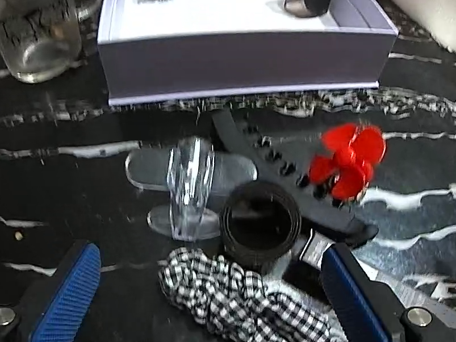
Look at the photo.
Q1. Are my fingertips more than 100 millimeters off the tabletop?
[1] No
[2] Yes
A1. [1] No

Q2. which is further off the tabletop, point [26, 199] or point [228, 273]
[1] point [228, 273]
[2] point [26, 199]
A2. [1] point [228, 273]

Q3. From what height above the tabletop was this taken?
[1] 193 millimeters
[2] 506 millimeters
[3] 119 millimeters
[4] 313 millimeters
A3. [1] 193 millimeters

